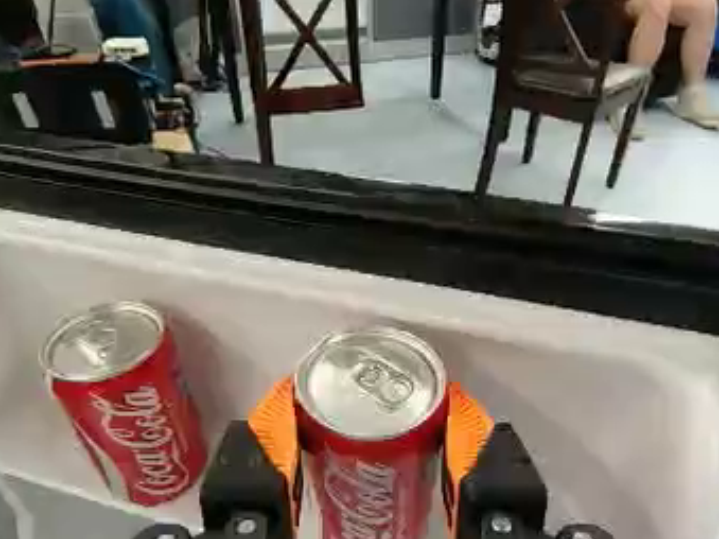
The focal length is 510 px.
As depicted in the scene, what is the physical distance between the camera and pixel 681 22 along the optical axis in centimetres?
264.5

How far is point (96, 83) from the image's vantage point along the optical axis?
1.237 metres

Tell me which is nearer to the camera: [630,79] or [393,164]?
[630,79]

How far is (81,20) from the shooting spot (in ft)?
4.819

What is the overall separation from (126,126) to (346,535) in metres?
1.317

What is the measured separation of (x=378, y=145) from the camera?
246.0 cm

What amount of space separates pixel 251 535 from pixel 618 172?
2285 mm

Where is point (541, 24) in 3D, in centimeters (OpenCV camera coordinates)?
(59.5, -78.9, 170.2)

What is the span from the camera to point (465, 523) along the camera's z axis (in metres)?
0.129

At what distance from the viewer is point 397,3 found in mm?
3691

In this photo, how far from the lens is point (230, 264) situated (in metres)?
0.237

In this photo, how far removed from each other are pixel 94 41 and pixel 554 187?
5.453 feet

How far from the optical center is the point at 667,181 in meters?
2.121

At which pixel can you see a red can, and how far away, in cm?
(374,499), 18.7 cm

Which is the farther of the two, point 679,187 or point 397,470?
point 679,187

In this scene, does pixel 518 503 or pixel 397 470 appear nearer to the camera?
pixel 518 503

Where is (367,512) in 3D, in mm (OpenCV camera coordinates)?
(4, 96, 192)

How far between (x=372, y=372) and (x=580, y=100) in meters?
1.690
